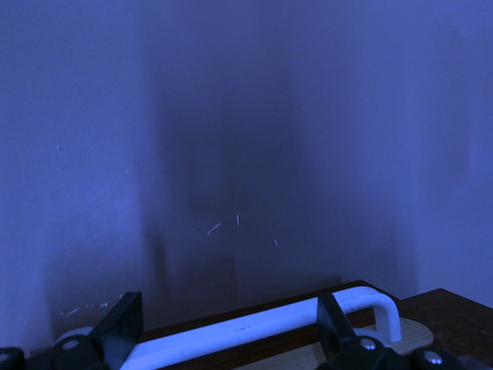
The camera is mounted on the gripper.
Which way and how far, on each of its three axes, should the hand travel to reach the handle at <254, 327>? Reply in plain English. Measured from the fingertips in the gripper frame, the handle at <254, 327> lies 13mm to the right, 10mm down and 9mm back.
